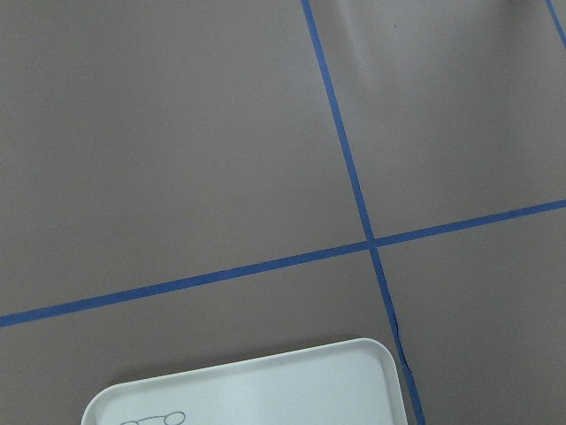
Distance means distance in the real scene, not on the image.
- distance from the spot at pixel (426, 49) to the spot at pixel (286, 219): 12 inches
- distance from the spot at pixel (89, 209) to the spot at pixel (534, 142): 22 inches
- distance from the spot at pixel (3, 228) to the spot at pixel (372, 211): 15 inches
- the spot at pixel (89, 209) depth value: 17 inches
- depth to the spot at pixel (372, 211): 19 inches
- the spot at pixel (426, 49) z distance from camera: 22 inches
